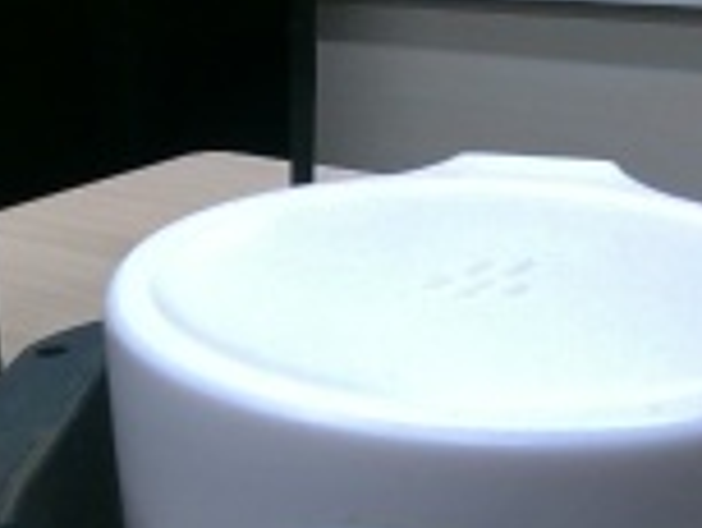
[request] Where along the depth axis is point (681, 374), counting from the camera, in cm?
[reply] Roughly 6.3 centimetres from the viewpoint.
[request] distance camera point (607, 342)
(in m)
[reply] It's about 0.067 metres away.
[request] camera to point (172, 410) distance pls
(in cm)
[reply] Approximately 6.7 centimetres.
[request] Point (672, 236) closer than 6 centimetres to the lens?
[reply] no
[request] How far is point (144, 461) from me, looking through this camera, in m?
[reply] The camera is 0.072 metres from point (144, 461).
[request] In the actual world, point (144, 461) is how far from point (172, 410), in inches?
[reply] The distance is about 0.3 inches.
